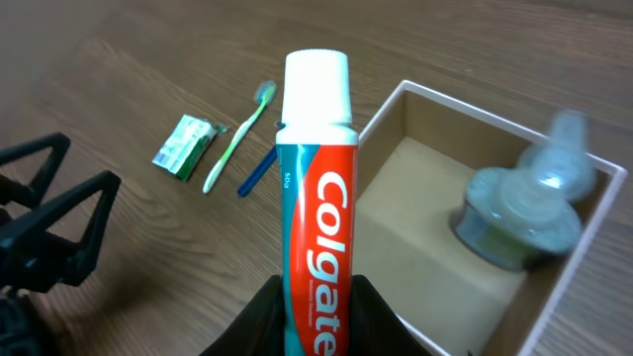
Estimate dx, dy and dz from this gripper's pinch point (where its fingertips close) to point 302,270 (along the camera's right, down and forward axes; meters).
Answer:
(-0.003, -0.012, -0.015)

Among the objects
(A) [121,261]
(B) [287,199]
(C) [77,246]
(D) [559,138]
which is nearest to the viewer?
(B) [287,199]

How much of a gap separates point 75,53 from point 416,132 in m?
0.73

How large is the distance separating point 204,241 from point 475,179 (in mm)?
319

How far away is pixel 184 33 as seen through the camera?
2.010 feet

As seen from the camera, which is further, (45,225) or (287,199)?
(45,225)

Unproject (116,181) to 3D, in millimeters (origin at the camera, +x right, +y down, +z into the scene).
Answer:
(-162, 4, 262)

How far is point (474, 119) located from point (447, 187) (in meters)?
0.10

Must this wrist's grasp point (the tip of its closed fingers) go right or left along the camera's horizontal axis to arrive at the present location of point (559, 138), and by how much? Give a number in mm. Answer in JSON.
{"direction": "right", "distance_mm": 144}

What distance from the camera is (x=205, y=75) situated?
0.54 metres

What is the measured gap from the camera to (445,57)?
43.8 centimetres

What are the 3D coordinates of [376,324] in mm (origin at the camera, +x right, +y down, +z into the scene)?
(13, 30, 64)

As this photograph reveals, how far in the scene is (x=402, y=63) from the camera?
0.45 meters

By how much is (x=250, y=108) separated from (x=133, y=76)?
276 mm

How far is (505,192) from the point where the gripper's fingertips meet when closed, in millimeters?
188

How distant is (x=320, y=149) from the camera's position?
78 mm

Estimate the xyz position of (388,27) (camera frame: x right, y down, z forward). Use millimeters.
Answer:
(114, -228, 487)

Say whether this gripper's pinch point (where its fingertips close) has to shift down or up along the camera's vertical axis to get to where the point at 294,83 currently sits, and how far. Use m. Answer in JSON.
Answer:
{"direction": "up", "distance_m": 0.059}

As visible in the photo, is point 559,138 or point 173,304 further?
point 173,304

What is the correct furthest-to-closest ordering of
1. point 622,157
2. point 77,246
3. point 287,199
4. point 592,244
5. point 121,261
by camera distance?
1. point 121,261
2. point 622,157
3. point 592,244
4. point 77,246
5. point 287,199

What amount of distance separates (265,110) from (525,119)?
1.106 ft

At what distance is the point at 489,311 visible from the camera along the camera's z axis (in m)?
0.30

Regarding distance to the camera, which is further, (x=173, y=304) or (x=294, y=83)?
(x=173, y=304)

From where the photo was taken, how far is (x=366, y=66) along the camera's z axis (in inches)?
18.31

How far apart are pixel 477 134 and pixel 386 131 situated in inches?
3.42

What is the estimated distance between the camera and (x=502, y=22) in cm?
43.9

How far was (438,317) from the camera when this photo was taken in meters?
0.31
